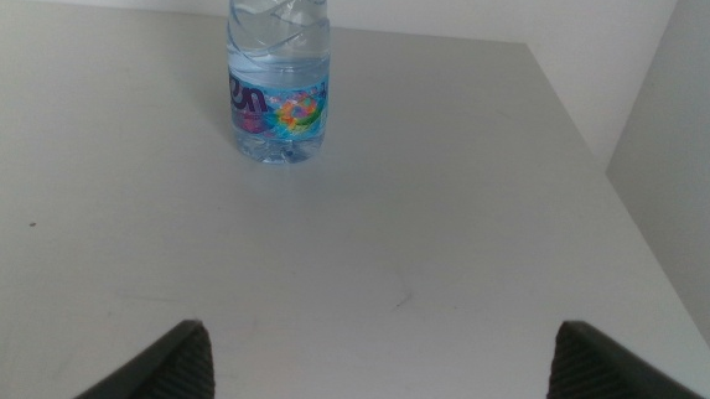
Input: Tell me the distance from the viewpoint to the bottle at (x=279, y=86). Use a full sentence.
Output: The camera is separated from the bottle at (x=279, y=86) by 13.4 inches.
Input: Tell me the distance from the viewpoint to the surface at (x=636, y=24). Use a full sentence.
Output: The camera is separated from the surface at (x=636, y=24) by 23.4 inches.
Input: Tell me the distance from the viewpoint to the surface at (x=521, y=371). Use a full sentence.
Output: The camera is separated from the surface at (x=521, y=371) by 10.4 inches.
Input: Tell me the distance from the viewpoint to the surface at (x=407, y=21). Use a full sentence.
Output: The camera is separated from the surface at (x=407, y=21) by 23.2 inches.
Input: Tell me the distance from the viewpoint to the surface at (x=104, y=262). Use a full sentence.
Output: The camera is separated from the surface at (x=104, y=262) by 11.5 inches.
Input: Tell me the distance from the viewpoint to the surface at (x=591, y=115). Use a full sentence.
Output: The camera is separated from the surface at (x=591, y=115) by 25.8 inches.
